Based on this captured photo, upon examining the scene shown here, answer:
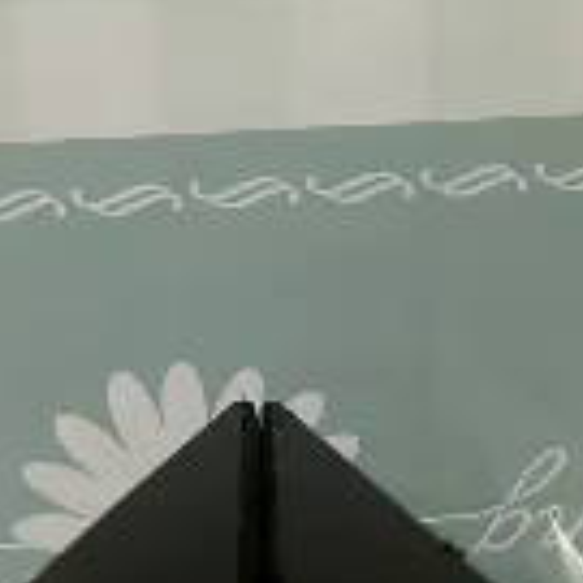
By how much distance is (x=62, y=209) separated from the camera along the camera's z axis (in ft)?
1.022

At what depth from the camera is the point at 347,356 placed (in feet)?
1.098

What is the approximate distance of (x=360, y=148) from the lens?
1.028 feet

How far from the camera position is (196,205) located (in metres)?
0.314

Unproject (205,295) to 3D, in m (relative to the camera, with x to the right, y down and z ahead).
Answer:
(-0.027, 0.001, 0.324)

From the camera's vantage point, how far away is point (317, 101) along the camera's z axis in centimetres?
30.8

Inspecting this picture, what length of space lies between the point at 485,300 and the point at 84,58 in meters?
0.145

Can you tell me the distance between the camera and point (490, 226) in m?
0.325

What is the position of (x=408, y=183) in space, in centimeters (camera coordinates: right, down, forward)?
(3.6, -3.3, 31.8)

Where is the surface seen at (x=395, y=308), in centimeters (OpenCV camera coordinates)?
(3.3, 0.5, 33.1)

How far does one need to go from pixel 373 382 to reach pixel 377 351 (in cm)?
1.1

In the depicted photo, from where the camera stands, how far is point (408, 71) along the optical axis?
30.7 cm

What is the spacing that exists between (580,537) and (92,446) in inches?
6.72

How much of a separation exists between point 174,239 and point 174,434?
66mm

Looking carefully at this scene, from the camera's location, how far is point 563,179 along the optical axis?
0.322 meters

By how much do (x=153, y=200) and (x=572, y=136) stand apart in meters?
0.129

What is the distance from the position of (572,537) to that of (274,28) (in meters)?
0.202

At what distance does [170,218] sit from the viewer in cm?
31.5
